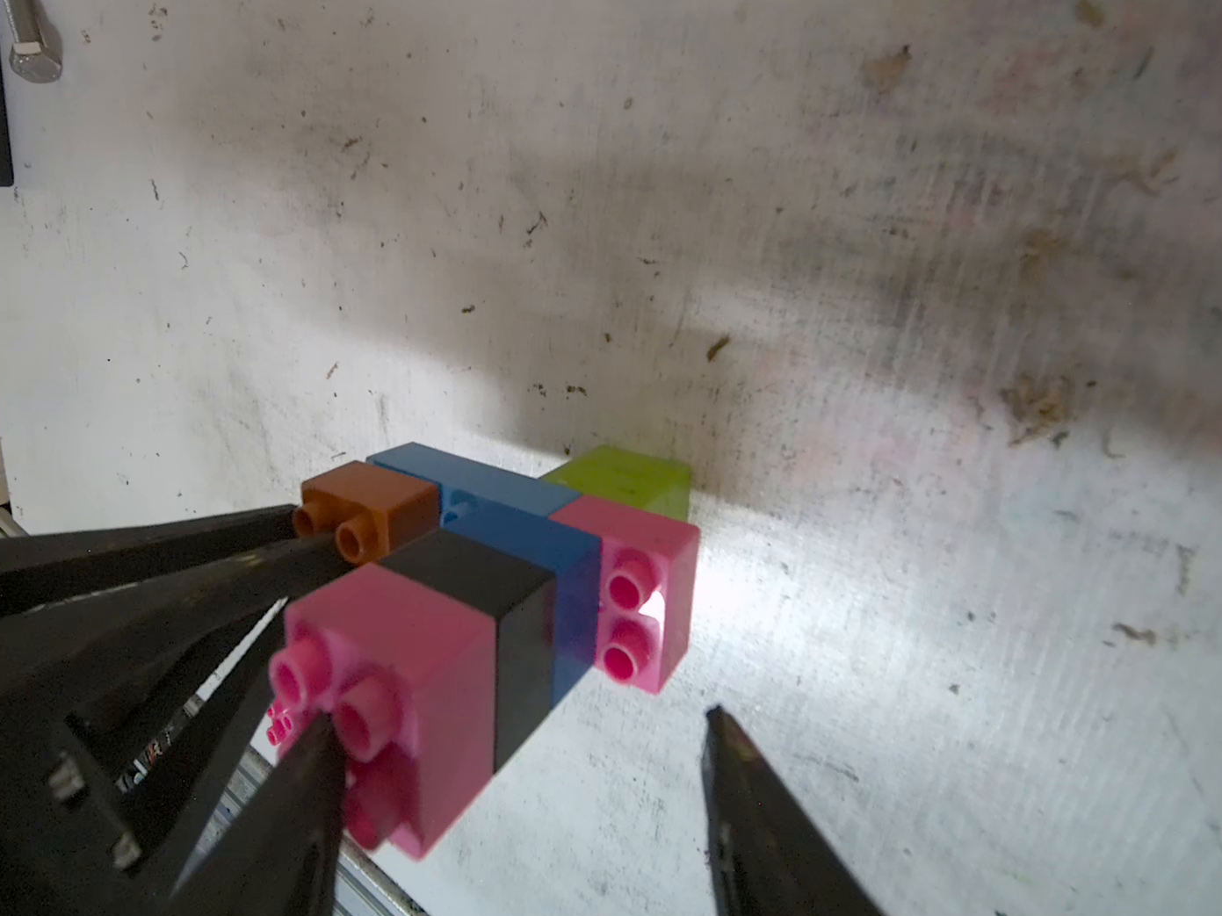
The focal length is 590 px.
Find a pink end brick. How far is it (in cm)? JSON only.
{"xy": [650, 547], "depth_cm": 13.3}
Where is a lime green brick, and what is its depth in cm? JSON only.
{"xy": [627, 478], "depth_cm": 17.1}
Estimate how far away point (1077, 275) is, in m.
0.122
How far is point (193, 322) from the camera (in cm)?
30.8
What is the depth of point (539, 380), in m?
0.198
